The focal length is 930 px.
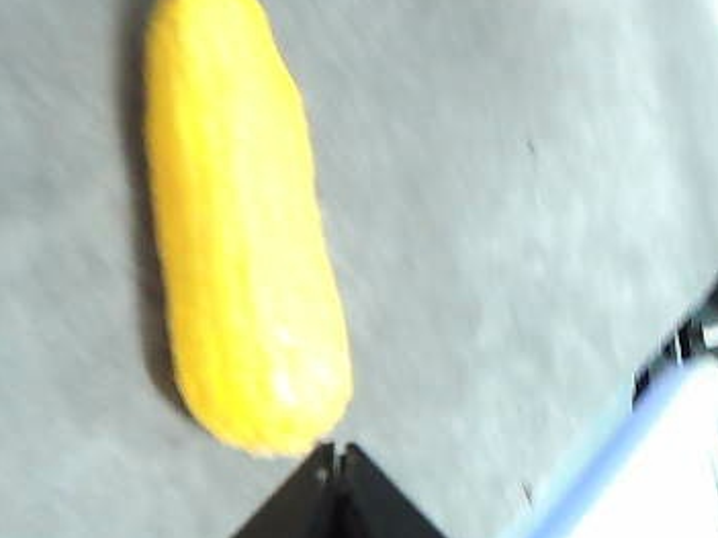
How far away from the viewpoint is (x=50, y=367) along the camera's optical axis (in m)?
0.222

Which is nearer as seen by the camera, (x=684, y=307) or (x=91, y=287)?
(x=91, y=287)

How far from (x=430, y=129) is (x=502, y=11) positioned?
4.09 inches

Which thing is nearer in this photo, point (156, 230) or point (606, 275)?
point (156, 230)

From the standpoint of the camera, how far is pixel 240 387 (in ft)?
0.752

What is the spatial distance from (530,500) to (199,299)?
19.4 centimetres

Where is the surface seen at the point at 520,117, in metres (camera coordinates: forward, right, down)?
(0.436, 0.075, -0.070)

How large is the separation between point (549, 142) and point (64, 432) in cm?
30.0

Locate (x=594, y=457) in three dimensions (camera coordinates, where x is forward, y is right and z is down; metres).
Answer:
(0.432, 0.109, 0.087)

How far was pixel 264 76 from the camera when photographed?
0.254m

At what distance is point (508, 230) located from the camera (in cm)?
40.4

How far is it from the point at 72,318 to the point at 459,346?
168 millimetres

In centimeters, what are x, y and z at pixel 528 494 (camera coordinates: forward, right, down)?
(37.0, 6.8, 9.0)

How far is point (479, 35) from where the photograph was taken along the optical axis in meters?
0.424

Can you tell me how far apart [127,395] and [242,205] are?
0.057m

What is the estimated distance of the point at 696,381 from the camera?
53.1cm

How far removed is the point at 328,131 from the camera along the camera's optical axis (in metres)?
0.325

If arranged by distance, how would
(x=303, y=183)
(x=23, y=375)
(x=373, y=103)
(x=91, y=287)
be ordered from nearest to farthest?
(x=23, y=375)
(x=91, y=287)
(x=303, y=183)
(x=373, y=103)

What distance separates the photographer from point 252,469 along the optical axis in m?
0.265

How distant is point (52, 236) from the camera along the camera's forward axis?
0.231 m

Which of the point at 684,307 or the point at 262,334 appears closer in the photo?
the point at 262,334

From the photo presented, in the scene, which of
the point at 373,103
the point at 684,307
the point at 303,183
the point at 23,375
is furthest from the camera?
the point at 684,307

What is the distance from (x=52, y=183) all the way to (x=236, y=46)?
2.41 inches
